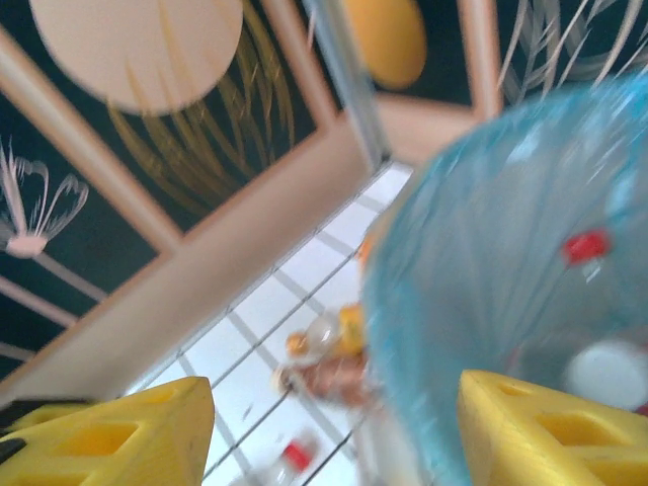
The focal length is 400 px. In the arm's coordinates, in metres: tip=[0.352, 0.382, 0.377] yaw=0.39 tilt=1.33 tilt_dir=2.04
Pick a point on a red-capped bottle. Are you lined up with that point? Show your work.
Red-capped bottle: at (586, 246)
Spot straight below the gripper: below the picture
Error right in the picture ≈ 0.148 m
Error up in the picture ≈ 0.179 m
Picture right, in the arm's axes = (cos(yaw), sin(yaw)) = (cos(0.39), sin(0.39)) = (0.925, 0.380)
Picture up, in the arm's axes = (-sin(yaw), cos(yaw)) = (-0.380, 0.925)
Move = error right × picture right + error up × picture up = 0.148 × (0.925, 0.380) + 0.179 × (-0.380, 0.925) = (0.069, 0.222) m
New position = tip + move = (0.352, 0.382) + (0.069, 0.222) = (0.421, 0.604) m
Length of the move = √(0.069² + 0.222²) = 0.232 m
Lined up (within 0.02 m)? 0.232 ≥ 0.02, so no
